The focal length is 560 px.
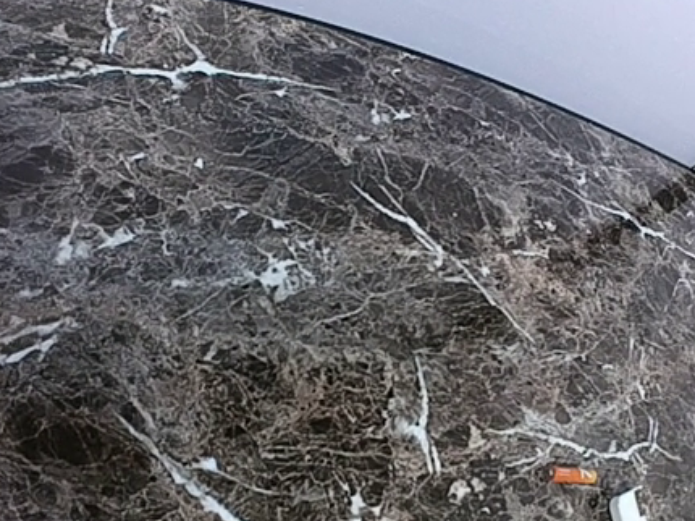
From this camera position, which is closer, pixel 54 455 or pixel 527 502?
pixel 54 455

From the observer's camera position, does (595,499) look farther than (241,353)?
Yes

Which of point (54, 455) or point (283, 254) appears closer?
point (54, 455)

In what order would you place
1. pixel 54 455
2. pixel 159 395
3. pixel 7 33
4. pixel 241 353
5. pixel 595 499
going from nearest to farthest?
pixel 54 455
pixel 159 395
pixel 241 353
pixel 7 33
pixel 595 499

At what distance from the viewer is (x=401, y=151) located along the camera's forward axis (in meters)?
0.410

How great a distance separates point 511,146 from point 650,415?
0.270 m

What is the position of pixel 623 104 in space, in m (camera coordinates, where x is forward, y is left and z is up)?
(0.626, -0.346, 0.202)

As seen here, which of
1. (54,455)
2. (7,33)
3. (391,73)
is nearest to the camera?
(54,455)

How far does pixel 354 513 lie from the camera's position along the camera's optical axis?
26.1cm

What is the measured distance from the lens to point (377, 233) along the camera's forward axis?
1.178 feet

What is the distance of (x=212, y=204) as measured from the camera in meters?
0.311

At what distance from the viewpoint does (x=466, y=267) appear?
38.3 cm

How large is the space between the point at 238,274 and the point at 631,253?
40.5cm

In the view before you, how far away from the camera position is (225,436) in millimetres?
252

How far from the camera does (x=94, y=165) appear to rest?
0.287 meters

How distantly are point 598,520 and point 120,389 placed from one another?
319mm

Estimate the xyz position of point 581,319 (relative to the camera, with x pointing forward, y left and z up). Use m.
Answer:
(0.418, -0.188, -0.046)

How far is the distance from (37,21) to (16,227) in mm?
163

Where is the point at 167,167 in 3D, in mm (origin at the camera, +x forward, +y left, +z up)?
(309, 105, 55)

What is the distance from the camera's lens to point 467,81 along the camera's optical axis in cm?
50.9

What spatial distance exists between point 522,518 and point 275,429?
0.166 metres

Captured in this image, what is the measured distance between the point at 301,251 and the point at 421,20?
0.948ft

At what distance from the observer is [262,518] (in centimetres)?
24.0
